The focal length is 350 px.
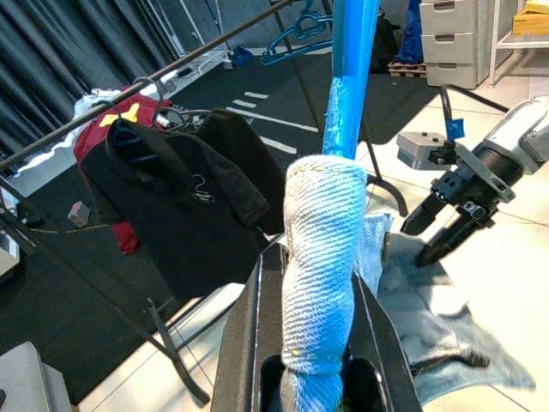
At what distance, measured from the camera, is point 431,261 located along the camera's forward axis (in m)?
0.362

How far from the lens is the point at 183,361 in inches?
45.80

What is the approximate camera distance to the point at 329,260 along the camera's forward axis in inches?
2.48

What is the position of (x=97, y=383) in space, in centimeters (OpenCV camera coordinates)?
(-62.9, 62.3, 121.9)

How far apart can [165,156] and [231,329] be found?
0.737 m

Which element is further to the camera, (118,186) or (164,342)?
(164,342)

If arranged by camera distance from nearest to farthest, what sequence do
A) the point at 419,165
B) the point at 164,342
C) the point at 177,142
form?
the point at 419,165 → the point at 177,142 → the point at 164,342

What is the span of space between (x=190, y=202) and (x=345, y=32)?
2.605 feet

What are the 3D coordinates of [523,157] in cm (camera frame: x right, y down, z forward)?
(25.2, -4.9, 35.4)

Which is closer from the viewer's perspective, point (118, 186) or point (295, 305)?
point (295, 305)

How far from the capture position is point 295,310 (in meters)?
0.064

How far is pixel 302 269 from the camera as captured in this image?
64 millimetres

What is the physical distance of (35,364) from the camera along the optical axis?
1.038 m

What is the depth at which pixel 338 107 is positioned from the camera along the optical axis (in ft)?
0.240

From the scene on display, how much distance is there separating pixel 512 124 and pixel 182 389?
1139mm

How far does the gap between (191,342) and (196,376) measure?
120 millimetres

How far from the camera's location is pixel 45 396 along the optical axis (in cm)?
98.4

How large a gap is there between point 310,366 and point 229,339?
2.2 cm

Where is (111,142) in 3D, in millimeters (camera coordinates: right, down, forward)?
(-368, -139, 775)

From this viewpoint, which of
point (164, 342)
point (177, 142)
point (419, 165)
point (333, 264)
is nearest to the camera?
point (333, 264)

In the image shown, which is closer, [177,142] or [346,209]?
[346,209]

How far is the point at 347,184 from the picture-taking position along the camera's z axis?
0.063 m

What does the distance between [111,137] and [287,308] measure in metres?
0.819
